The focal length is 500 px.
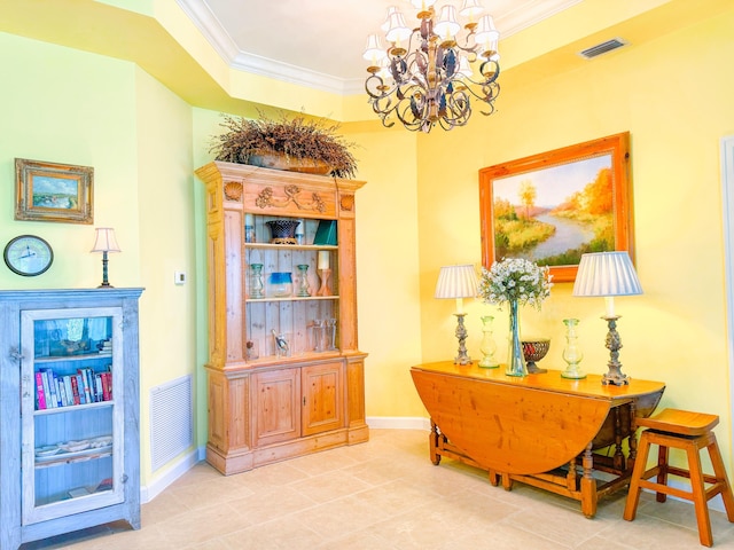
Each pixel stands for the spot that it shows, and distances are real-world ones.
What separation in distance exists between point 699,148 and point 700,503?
185cm

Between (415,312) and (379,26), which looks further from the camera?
(415,312)

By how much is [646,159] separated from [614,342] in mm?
1115

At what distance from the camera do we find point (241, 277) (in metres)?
3.54

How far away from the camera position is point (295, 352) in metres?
4.00

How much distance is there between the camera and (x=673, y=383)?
2852 mm

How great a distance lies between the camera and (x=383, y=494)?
3.02 metres

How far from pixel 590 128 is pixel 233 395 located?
2.98 metres

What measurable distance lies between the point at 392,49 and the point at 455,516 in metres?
2.42

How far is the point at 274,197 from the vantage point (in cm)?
367

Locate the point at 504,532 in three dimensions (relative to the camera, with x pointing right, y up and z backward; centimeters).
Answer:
(70, -132, -253)

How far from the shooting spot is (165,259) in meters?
3.40

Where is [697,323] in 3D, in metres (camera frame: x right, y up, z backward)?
(1.84, -0.27, -2.75)

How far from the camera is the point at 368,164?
4.46 m

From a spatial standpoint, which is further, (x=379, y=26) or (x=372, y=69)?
(x=379, y=26)

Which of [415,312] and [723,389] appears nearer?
[723,389]

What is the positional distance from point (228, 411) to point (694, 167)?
3244 millimetres

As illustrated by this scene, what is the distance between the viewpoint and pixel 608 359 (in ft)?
10.3

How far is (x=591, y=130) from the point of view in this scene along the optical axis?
3.22 meters

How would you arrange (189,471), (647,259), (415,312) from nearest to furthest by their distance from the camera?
(647,259) → (189,471) → (415,312)

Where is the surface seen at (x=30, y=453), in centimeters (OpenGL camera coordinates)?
(-164, -87, -241)

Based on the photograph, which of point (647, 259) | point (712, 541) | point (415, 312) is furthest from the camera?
point (415, 312)

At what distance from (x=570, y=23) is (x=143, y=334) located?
3.23 m
